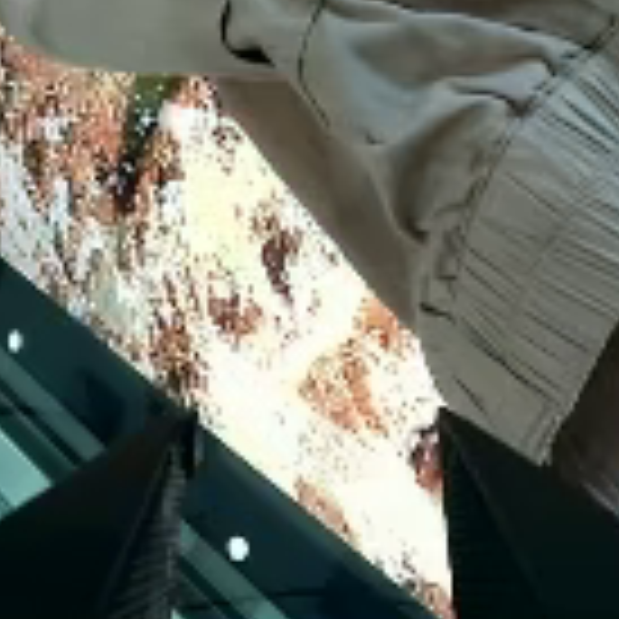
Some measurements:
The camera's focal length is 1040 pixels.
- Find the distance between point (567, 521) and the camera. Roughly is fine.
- 13 centimetres
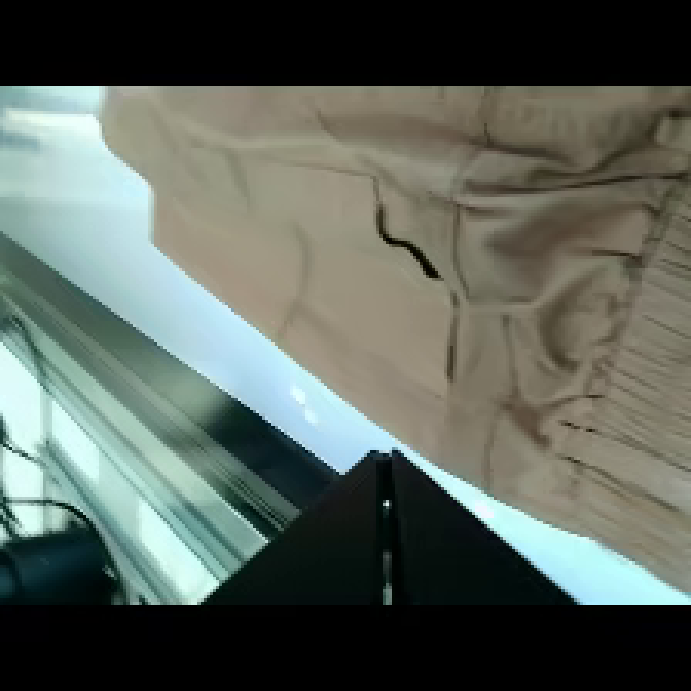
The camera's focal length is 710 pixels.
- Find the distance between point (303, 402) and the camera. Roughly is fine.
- 35 centimetres
